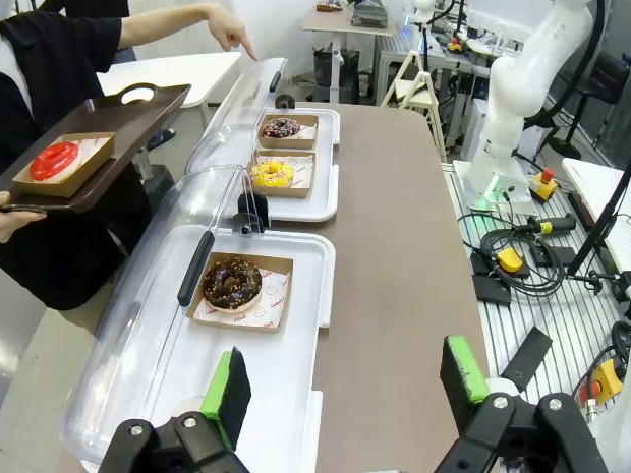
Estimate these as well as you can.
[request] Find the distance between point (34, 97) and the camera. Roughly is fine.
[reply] 0.44 meters.
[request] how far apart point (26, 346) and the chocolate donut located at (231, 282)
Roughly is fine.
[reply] 1.48 meters.
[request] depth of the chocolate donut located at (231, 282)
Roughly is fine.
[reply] 0.55 meters.
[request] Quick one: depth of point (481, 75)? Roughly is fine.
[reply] 2.11 meters.
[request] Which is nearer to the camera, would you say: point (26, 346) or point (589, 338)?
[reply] Point (589, 338).
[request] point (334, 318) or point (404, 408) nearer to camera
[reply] Point (404, 408).
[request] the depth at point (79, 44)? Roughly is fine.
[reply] 0.52 meters.
